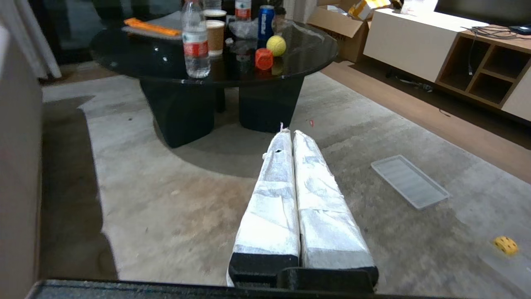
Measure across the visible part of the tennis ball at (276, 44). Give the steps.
Actual size: about 6.7 cm
Opposite edges: (270, 37), (283, 53)
Apparent size = sqrt((283 - 270)^2 + (53 - 37)^2) = 21 px
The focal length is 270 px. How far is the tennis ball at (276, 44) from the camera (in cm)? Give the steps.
Depth = focal length * actual size / apparent size = 270 * 6.7 / 21 = 86.1 cm
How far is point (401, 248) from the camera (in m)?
0.856
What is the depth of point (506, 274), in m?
0.801
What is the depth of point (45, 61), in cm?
160.5
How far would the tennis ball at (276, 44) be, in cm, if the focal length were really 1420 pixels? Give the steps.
Depth = focal length * actual size / apparent size = 1420 * 6.7 / 21 = 453.0 cm
